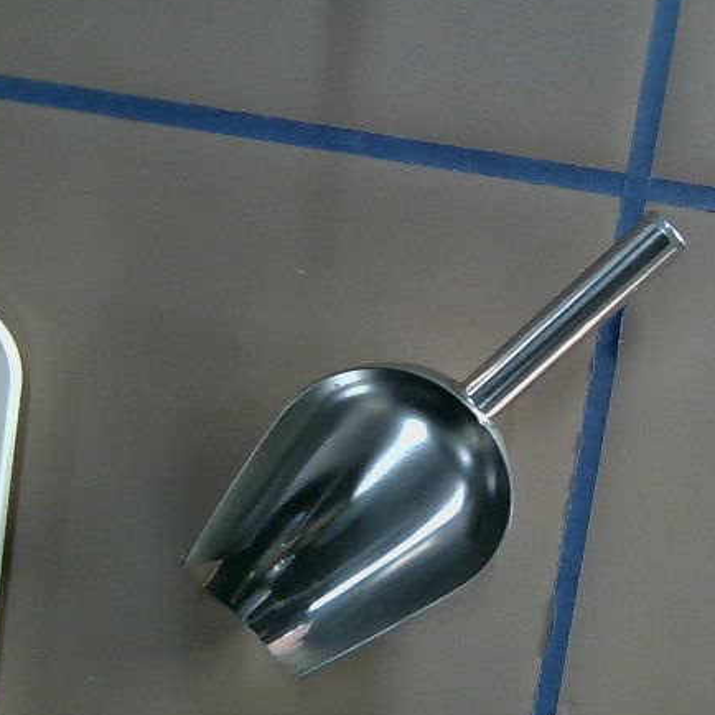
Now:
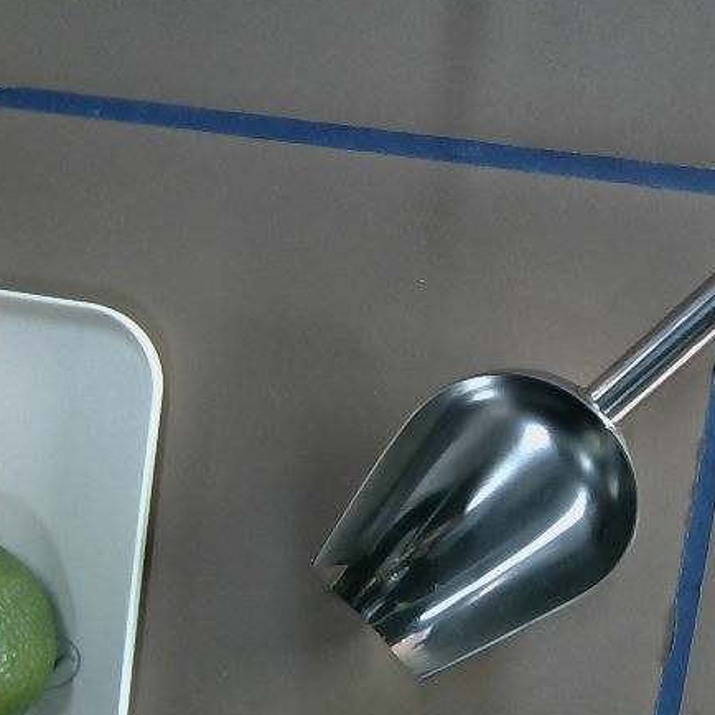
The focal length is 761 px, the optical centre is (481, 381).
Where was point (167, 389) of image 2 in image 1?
[27, 381]
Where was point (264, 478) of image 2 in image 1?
[134, 474]
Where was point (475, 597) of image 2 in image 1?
[354, 592]
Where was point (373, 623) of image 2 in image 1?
[249, 621]
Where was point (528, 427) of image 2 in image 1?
[406, 420]
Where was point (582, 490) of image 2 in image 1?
[461, 483]
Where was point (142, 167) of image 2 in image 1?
[0, 144]
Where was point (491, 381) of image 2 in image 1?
[368, 375]
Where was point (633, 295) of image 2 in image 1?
[514, 290]
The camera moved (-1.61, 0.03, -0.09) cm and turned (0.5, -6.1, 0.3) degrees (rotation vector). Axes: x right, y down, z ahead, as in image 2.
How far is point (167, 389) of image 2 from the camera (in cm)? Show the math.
Same point in image 1: (27, 381)
Lens distortion: small
Without the rotation = (27, 381) rotated by (-0.5, 6.1, -0.3) degrees = (131, 390)
Disparity in x = 131 − 167 = -36 px
Pixels from centre = 131 − 481 = -350 px
Depth = (focal length × move right − pixels from centre × move ahead) ÷ disparity = (761 × (-1.61) − (-350) × (-0.09)) ÷ (-36) = (-1225.21 − 31.5) ÷ (-36) = -1256.71 ÷ (-36) = 34.9 cm
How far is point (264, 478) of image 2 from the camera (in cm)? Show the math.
Same point in image 1: (134, 474)
Lens distortion: small
Without the rotation = (134, 474) rotated by (-0.5, 6.1, -0.3) degrees = (228, 478)
Disparity in x = 228 − 264 = -36 px
Pixels from centre = 228 − 481 = -253 px
Depth = (focal length × move right − pixels from centre × move ahead) ÷ disparity = (761 × (-1.61) − (-253) × (-0.09)) ÷ (-36) = (-1225.21 − 22.77) ÷ (-36) = -1247.98 ÷ (-36) = 34.7 cm
